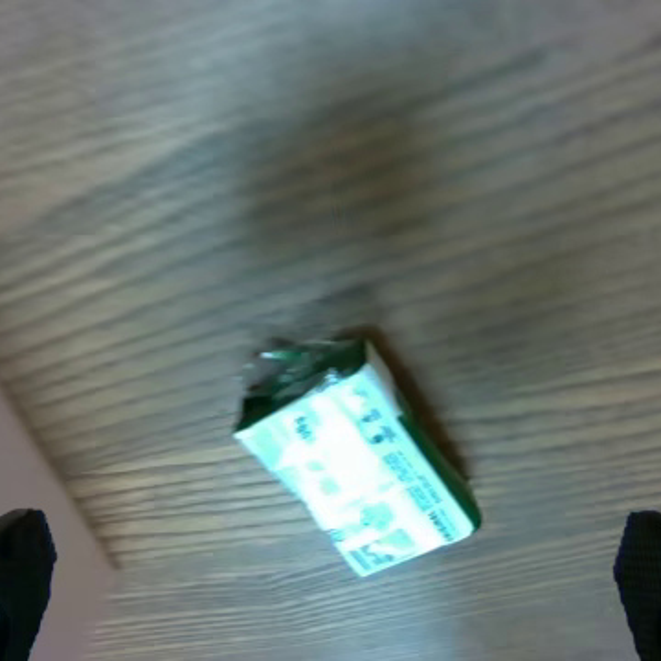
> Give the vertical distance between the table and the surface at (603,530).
0.0 inches.
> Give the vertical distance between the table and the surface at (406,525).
1.2 inches.
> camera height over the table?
8.2 inches.
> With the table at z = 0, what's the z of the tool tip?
5.3 inches.
